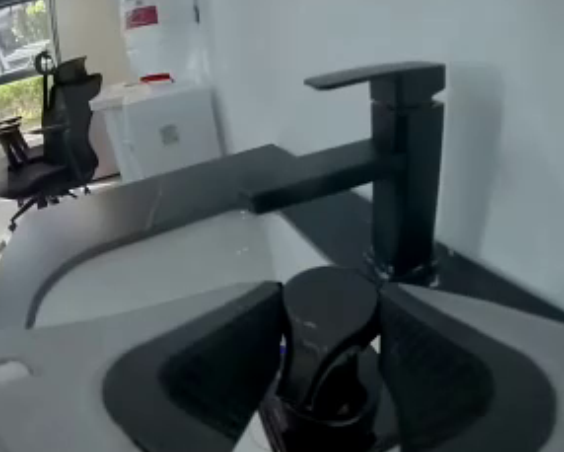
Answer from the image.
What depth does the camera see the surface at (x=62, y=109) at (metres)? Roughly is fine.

Approx. 1.65 m.

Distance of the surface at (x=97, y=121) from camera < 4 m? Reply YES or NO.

YES.

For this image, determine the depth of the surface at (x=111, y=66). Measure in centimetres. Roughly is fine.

Approx. 228 cm.

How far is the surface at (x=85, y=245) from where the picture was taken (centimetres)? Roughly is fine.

Approx. 37 cm.

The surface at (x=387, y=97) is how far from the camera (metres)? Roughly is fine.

Approx. 0.18 m.

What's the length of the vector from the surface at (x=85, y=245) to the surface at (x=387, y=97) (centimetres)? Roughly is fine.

Approx. 39 cm.

